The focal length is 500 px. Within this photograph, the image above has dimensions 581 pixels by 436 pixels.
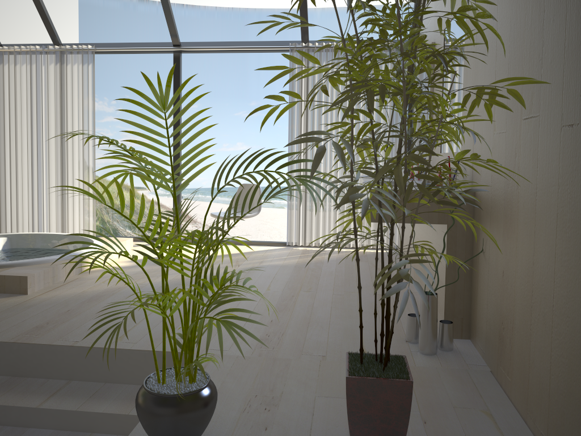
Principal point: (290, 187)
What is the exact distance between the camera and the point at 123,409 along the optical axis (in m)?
2.18

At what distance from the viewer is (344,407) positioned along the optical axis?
1.87m

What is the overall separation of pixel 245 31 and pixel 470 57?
44.4 ft

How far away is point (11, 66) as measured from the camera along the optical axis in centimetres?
546

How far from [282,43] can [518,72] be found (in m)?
3.58

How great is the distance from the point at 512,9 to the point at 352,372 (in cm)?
156

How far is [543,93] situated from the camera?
5.55 feet

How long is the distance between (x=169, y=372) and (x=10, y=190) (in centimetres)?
472

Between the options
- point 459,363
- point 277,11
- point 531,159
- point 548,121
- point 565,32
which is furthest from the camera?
point 277,11

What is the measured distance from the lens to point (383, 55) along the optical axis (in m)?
1.35

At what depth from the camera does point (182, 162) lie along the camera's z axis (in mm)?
15344

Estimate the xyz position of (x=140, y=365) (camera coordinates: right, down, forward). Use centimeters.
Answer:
(-72, 85, 241)

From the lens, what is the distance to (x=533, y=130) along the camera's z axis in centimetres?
178

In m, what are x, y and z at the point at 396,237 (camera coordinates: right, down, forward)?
(1.08, 0.50, 5.13)

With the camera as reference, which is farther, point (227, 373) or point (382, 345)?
point (227, 373)

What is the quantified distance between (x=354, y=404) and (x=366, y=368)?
0.37 feet

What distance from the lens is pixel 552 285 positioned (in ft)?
5.21

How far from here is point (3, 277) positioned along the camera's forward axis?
11.0ft

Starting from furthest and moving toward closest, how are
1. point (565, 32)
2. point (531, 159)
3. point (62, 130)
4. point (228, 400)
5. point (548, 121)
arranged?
point (62, 130)
point (228, 400)
point (531, 159)
point (548, 121)
point (565, 32)

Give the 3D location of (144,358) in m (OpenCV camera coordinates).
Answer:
(-0.70, 0.82, 2.40)

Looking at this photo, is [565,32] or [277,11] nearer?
[565,32]

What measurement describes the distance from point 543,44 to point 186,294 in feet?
4.69

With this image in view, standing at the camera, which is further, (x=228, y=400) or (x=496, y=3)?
(x=496, y=3)
